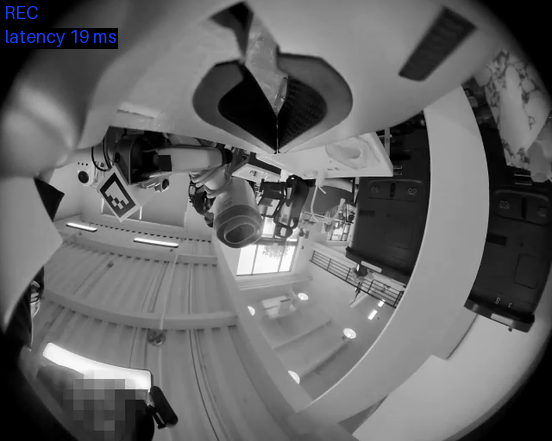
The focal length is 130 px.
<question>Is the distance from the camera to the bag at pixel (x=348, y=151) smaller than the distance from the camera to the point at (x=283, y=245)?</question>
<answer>Yes</answer>
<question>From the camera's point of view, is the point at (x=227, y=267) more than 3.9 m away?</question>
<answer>No</answer>
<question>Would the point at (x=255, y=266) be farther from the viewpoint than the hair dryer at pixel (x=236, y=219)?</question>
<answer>Yes</answer>
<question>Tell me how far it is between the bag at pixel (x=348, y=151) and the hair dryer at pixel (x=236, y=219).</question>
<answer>0.60 m</answer>
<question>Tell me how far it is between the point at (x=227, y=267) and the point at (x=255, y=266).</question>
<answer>3.28 m</answer>
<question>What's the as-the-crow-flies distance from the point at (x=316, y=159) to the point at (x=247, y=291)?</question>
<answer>5.47 m</answer>
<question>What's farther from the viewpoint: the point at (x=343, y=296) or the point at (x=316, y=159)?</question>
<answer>The point at (x=343, y=296)</answer>
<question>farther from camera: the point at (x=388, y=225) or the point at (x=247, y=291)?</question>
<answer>The point at (x=247, y=291)</answer>
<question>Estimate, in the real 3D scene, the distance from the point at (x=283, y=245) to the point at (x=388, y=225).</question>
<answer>6.05 m</answer>
